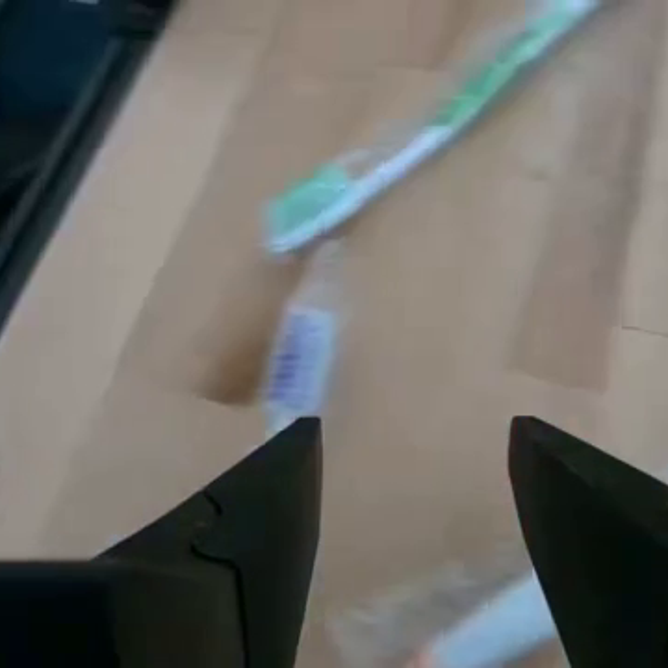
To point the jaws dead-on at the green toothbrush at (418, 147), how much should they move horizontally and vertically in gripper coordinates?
9 mm right and 45 mm up
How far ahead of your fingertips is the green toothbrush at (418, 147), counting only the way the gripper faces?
110 mm
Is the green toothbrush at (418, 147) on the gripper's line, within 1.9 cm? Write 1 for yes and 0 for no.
0
